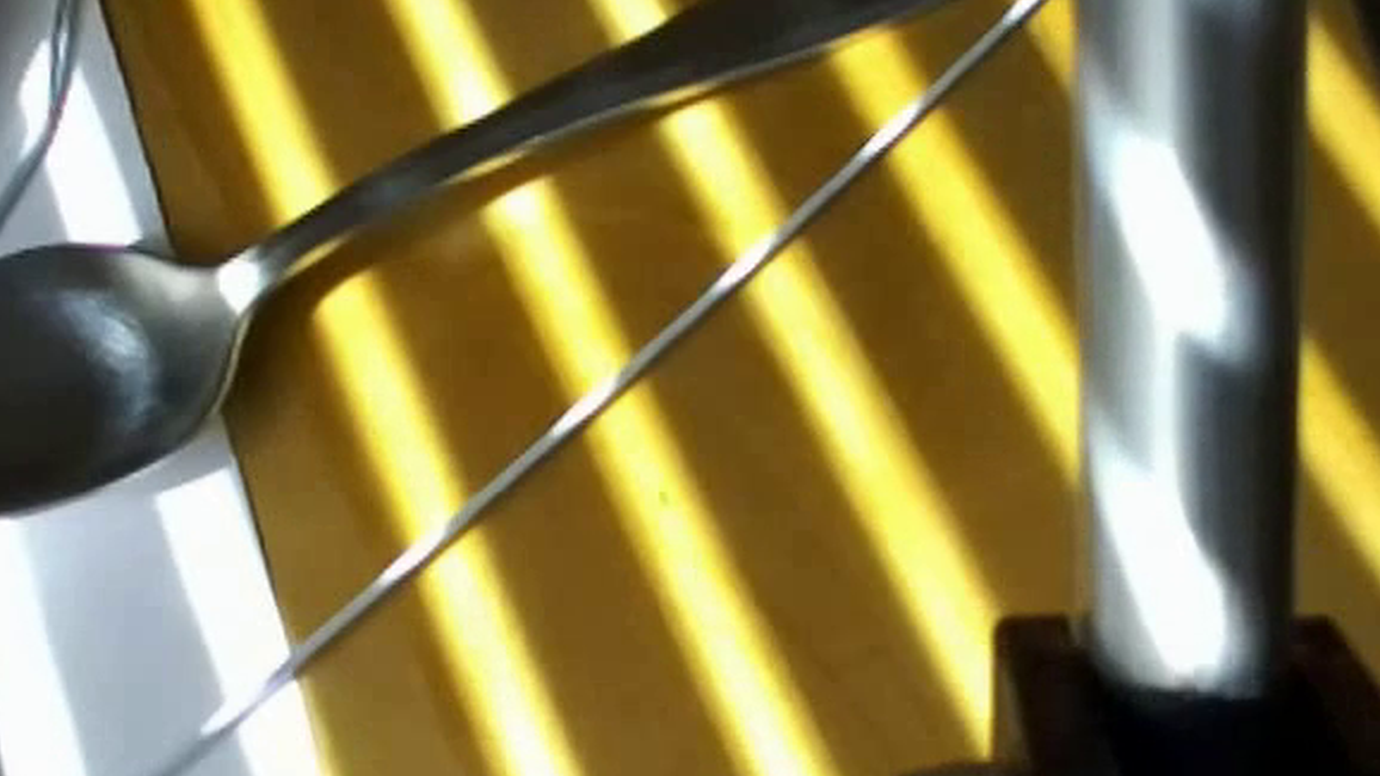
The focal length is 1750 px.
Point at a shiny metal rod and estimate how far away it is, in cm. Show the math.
Location: (1163, 180)
Opposite edges: (1077, 174), (1302, 174)
Size in pixels = 1302 - 1077 = 225 px
True size ≈ 1.7 cm
Depth = focal length · true size / size in pixels = 1750 · 1.7 / 225 = 13.2 cm
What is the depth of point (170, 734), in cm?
23.0
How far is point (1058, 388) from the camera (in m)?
0.242
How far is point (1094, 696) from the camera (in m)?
0.150
